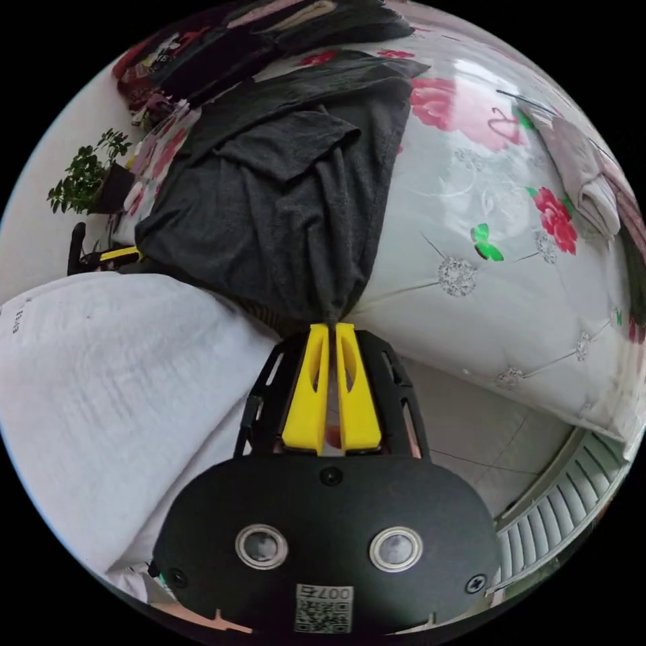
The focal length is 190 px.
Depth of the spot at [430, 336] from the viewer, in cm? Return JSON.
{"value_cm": 14.8}
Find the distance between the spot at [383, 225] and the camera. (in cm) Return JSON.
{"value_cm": 14.6}
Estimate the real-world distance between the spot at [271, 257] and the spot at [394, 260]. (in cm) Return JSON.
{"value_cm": 11.4}
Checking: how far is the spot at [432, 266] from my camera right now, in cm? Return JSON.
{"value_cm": 13.5}
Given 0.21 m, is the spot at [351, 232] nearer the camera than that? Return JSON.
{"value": true}
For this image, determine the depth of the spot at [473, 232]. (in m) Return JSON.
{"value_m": 0.119}
